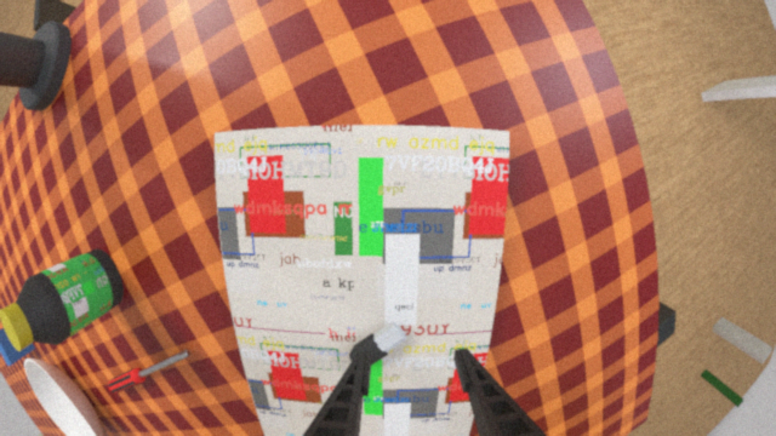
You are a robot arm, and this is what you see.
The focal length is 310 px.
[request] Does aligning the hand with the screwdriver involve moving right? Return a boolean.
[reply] false
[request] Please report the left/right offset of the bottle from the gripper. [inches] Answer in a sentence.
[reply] In the left-right direction, the bottle is displaced from the claw by 9.2 inches left.
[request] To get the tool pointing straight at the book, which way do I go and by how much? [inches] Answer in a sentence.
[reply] In the plane perpendicular to the gripper's axis, the tool must move to align with the book by 1.1 inches left and 1.4 inches up.
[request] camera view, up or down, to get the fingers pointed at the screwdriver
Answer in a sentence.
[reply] From the wrist cam's viewpoint, getting the tool on the screwdriver means going down.
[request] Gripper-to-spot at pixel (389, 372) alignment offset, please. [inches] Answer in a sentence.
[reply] Centering the claw on the spot at pixel (389, 372) means moving it 0.5 inches left and 1.5 inches down.
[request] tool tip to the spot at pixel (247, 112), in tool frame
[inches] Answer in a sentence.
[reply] Expressed in the hand's own frame, the displacement to the spot at pixel (247, 112) is 3.8 inches left, 4.9 inches up and 1.9 inches forward.
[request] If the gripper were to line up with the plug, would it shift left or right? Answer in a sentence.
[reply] In the photo, the plug is found to the left of the gripper.
